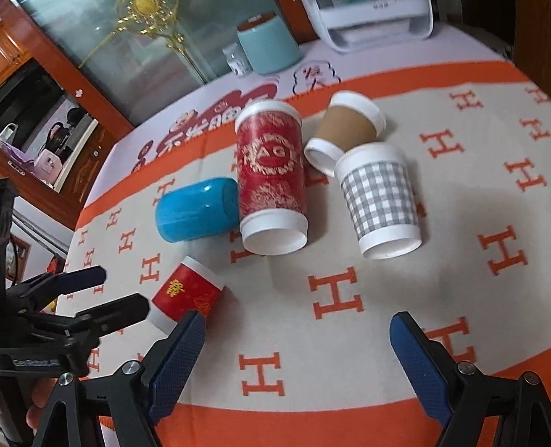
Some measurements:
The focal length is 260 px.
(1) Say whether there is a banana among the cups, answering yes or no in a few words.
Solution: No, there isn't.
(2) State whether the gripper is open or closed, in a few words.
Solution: The gripper is open.
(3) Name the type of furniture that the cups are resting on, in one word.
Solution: table
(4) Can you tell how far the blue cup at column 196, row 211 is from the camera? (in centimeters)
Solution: 29.2 cm
